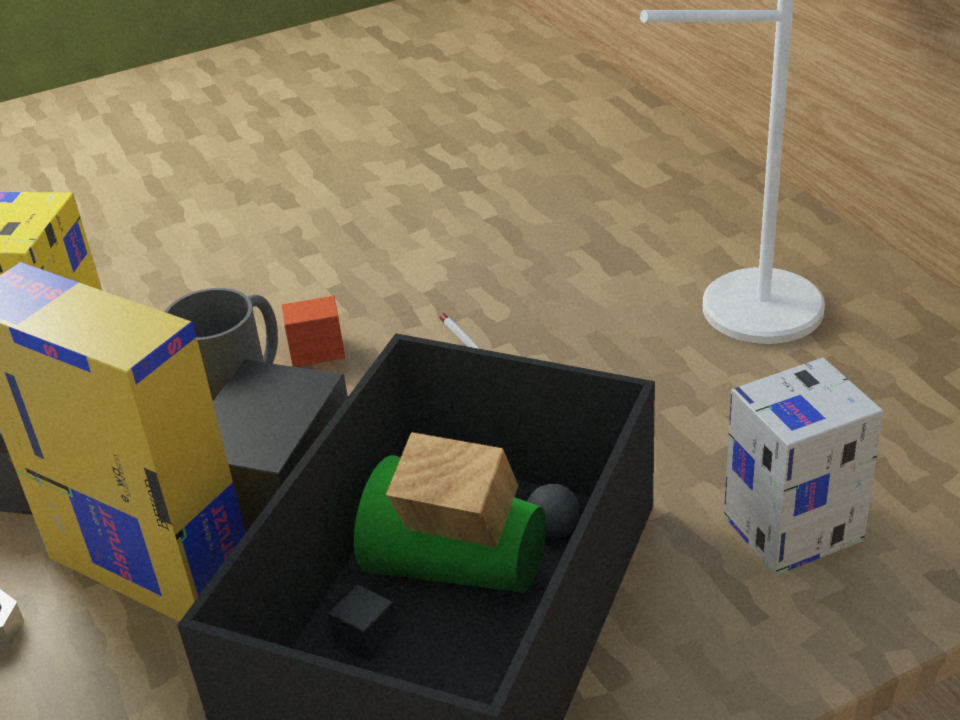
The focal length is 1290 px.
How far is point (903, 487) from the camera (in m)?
0.969
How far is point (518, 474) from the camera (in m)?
0.997
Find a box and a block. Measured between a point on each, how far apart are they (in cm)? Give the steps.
Box: pixel (800, 464), depth ≈ 85.0 cm
Block: pixel (453, 489), depth ≈ 82.5 cm
Difference across the image ≈ 22.8 cm
Depth difference = 85.0 − 82.5 = 2.5 cm
Distance = √(difference across the image² + depth difference²) = √(22.8² + 2.5²) = 22.9 cm
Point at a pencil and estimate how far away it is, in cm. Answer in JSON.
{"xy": [457, 330], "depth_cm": 115.9}
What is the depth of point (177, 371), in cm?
80.1
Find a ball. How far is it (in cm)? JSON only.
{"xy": [557, 509], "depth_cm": 92.3}
